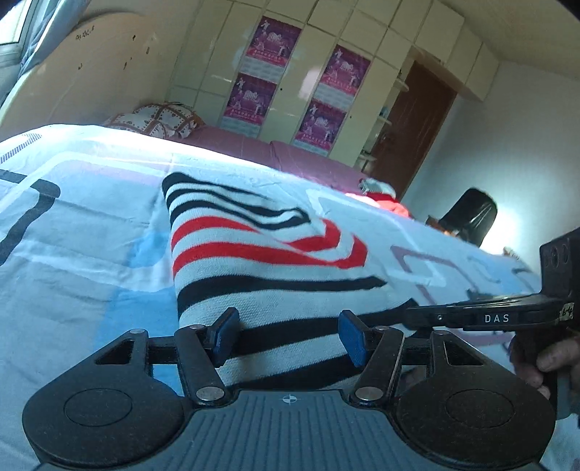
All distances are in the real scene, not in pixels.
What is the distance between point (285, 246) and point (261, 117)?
2467 millimetres

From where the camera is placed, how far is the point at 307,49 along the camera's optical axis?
78.35 inches

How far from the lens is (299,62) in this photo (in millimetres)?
2066

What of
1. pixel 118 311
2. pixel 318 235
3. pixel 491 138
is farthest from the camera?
pixel 491 138

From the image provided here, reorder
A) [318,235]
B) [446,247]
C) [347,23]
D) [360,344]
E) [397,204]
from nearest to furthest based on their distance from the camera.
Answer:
[360,344] → [318,235] → [446,247] → [397,204] → [347,23]

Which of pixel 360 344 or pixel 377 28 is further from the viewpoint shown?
pixel 377 28

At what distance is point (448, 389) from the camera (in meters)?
0.057

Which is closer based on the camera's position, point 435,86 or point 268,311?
point 268,311

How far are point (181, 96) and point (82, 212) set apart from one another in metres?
2.442

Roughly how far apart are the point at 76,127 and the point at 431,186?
147.49 inches

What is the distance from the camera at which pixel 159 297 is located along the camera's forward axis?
19.6 centimetres

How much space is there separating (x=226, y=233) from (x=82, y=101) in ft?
3.664

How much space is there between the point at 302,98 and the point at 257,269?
2.554m

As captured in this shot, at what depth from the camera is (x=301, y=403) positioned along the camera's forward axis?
0.197 ft

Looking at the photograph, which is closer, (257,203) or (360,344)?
(360,344)

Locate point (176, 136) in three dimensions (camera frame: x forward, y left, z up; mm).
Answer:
(1317, 634, 638)

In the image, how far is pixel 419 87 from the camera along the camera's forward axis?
269.5cm

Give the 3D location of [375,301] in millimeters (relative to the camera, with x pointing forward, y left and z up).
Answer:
(227, -74, -44)

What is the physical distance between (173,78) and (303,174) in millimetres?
1707

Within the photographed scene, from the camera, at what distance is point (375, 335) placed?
105mm

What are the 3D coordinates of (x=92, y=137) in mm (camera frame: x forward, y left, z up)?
(372, 369, 212)

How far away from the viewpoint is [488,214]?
2306 mm

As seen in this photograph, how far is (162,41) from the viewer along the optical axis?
1.251 meters
